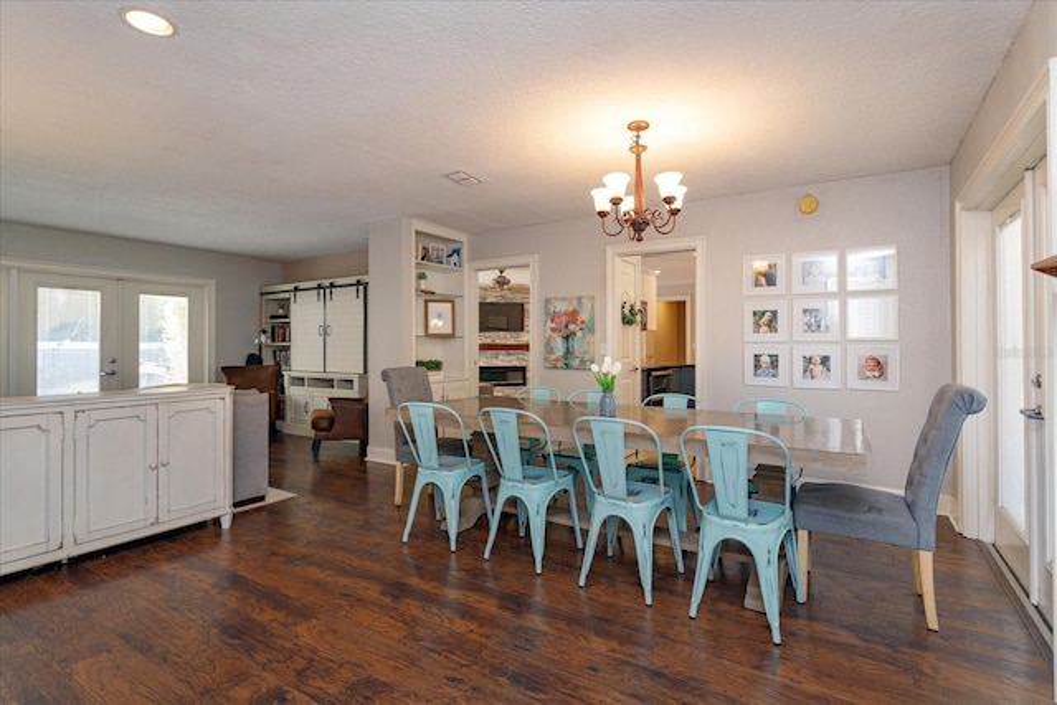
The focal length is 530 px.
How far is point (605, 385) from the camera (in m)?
3.04
